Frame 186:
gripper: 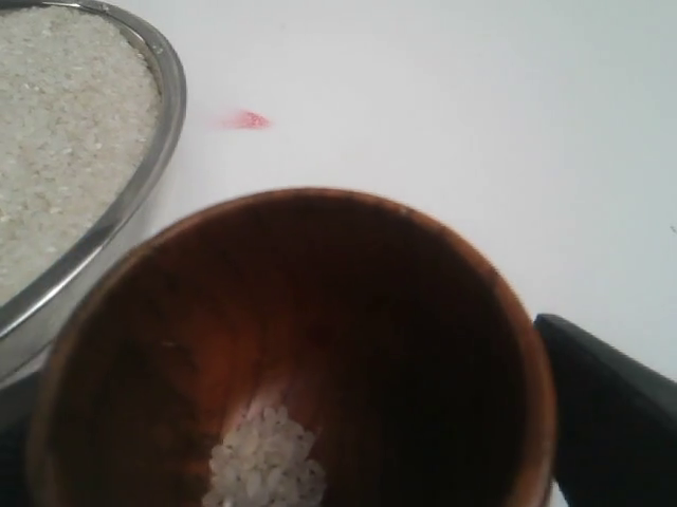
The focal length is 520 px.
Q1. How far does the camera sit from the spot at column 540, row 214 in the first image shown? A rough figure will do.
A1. 19 cm

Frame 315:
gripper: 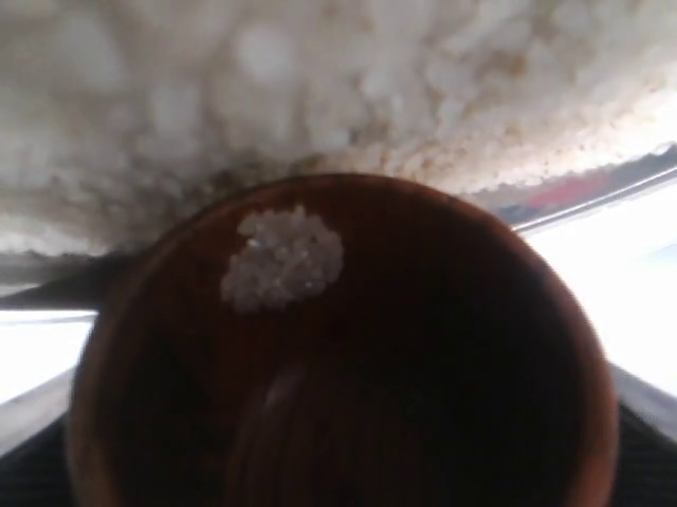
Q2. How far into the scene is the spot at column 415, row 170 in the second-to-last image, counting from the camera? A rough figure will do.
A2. 21 cm

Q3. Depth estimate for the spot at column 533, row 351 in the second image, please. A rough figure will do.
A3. 8 cm

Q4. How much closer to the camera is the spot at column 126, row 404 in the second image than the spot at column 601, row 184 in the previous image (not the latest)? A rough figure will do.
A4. 13 cm

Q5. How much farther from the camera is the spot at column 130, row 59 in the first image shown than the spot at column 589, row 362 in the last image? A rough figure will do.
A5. 14 cm

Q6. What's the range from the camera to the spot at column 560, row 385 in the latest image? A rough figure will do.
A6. 8 cm

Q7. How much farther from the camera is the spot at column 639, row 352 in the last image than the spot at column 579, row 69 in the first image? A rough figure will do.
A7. 20 cm

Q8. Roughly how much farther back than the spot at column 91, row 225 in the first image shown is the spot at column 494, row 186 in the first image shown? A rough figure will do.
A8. 5 cm

